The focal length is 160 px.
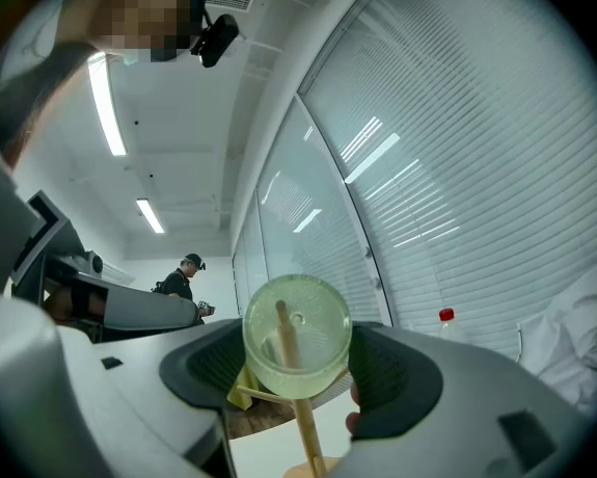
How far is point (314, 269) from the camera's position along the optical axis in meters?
0.805

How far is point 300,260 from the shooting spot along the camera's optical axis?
0.928 meters

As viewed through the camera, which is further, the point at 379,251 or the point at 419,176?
the point at 379,251

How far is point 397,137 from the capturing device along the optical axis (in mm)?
401

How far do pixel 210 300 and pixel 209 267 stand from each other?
0.938 meters

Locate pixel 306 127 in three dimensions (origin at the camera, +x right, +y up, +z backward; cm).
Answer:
(5.1, 66.2, -82.1)

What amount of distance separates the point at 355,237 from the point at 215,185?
10.375 feet

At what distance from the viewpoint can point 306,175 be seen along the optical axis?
2.762 feet

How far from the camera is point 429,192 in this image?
34.1 cm

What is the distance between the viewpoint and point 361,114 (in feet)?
1.654

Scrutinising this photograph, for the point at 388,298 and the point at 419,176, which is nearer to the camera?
the point at 419,176

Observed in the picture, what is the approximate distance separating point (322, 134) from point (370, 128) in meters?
0.296

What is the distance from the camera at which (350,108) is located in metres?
0.547

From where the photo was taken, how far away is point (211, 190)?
3020 mm

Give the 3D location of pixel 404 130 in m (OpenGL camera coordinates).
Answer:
(0.325, 0.335, -0.375)

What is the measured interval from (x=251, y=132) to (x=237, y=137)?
332 mm

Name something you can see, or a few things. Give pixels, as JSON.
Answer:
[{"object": "cup", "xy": [297, 333]}]

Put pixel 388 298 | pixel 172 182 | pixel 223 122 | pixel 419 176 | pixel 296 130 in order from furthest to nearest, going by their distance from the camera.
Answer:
1. pixel 172 182
2. pixel 223 122
3. pixel 296 130
4. pixel 388 298
5. pixel 419 176
